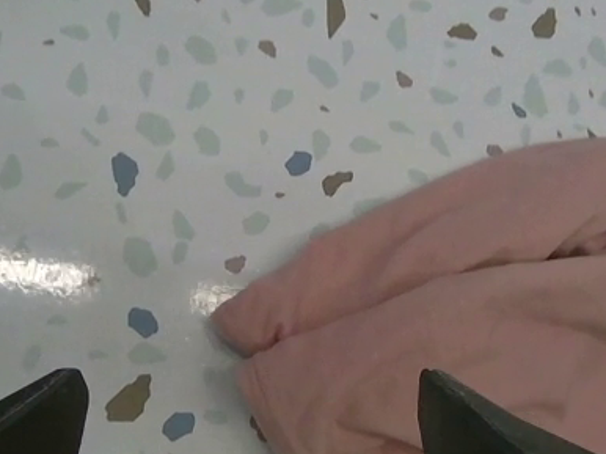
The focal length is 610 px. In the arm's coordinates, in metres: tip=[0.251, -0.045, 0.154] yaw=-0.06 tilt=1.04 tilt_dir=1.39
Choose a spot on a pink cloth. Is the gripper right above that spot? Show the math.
Pink cloth: pixel (589, 280)
Spot straight below the gripper: (197, 387)
Gap right in the picture ~ 0.179 m
Gap up in the picture ~ 0.051 m
Picture right, in the arm's axes = (cos(yaw), sin(yaw)) = (cos(-0.06), sin(-0.06)) = (0.998, -0.060)
Picture up, in the arm's axes = (-sin(yaw), cos(yaw)) = (0.060, 0.998)
Move = gap right * picture right + gap up * picture up = 0.179 * (0.998, -0.060) + 0.051 * (0.060, 0.998) = (0.182, 0.040) m
Goal = tip + move = (0.251, -0.045) + (0.182, 0.040) = (0.433, -0.005) m
Distance to move = sqrt(0.182**2 + 0.040**2) = 0.186 m
Lined up (within 0.02 m)? 0.186 >= 0.02, so no
